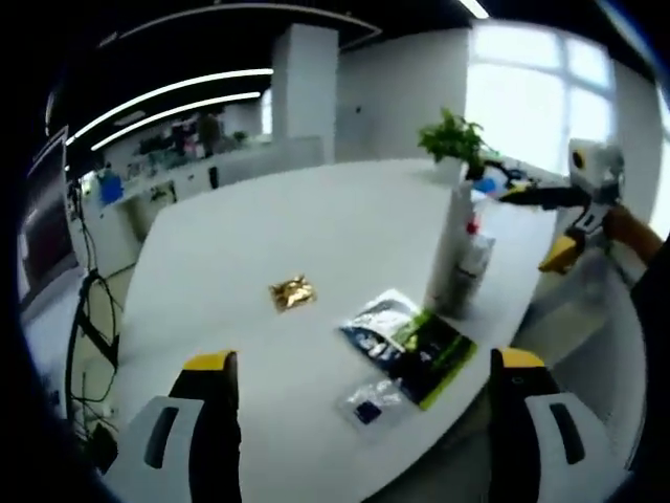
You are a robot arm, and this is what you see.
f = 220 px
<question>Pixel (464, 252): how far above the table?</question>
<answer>4.2 inches</answer>
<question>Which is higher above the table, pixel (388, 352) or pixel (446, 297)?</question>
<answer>Pixel (446, 297)</answer>
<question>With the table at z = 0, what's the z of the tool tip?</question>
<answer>4.8 inches</answer>
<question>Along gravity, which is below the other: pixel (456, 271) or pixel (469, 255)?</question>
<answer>Pixel (456, 271)</answer>
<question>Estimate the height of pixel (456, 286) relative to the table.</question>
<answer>2.3 inches</answer>
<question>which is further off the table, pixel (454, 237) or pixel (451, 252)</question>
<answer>Pixel (454, 237)</answer>
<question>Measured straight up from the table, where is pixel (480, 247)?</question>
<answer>4.6 inches</answer>
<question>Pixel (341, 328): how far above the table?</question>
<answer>0.0 inches</answer>
